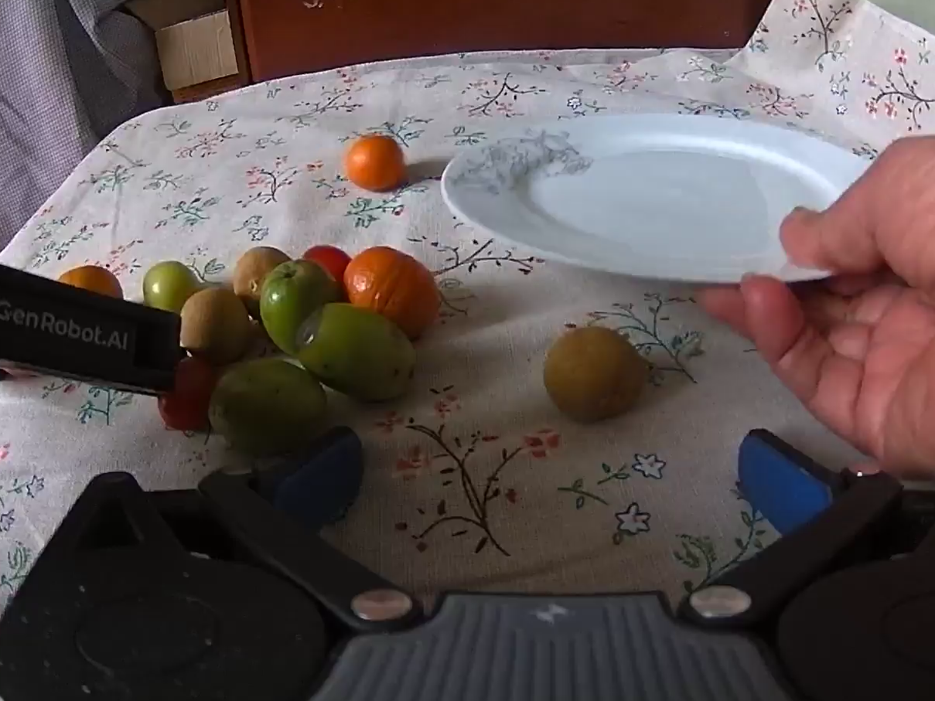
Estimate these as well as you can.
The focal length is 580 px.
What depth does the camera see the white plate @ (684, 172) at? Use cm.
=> ~24.5 cm
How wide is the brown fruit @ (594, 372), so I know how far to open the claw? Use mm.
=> ~27 mm
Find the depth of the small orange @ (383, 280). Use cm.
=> ~17.6 cm
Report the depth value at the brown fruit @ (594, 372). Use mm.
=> ~155 mm
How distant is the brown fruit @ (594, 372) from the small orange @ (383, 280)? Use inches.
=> ~2.8 in
